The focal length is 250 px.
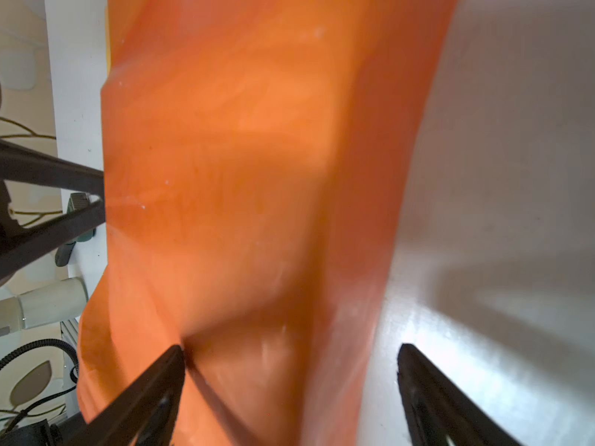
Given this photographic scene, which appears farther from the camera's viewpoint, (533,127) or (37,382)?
(37,382)

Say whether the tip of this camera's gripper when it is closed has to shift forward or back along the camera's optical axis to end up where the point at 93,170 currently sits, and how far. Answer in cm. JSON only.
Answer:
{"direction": "forward", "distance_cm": 3.9}

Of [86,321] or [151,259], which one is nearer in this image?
[151,259]

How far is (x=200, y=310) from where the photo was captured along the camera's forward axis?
0.084 metres

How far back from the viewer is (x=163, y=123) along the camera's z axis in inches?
3.14

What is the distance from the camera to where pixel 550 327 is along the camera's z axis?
9.3 cm

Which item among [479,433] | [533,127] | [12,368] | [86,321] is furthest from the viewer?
[12,368]

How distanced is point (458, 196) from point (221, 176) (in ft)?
0.305

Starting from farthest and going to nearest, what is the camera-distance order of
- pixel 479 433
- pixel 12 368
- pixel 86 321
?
pixel 12 368 > pixel 86 321 > pixel 479 433

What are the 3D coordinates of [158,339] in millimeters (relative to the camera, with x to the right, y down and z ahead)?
(-57, 45, 102)

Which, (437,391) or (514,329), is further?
(514,329)

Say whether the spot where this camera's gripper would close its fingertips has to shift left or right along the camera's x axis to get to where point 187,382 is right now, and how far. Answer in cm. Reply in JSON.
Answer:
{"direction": "left", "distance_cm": 3.7}

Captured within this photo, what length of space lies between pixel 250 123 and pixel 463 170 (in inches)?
3.45

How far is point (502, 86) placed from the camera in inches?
3.57

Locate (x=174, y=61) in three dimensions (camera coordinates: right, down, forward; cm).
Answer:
(-3.9, -4.7, 7.6)

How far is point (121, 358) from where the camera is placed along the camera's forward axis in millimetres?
131

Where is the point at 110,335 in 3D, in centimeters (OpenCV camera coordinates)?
(-10.5, 5.9, 13.7)

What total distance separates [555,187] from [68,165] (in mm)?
208

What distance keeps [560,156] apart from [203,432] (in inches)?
5.98

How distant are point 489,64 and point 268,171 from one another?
9.4cm

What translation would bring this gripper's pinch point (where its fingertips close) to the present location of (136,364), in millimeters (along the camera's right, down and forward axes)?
(-75, 16, 25)

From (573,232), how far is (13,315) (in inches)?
23.17

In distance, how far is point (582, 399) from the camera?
91 mm

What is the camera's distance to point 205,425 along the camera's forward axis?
8.9 centimetres

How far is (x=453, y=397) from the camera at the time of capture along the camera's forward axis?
7.5 centimetres

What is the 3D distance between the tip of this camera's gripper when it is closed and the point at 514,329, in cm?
8.7

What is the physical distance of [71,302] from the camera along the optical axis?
406 mm
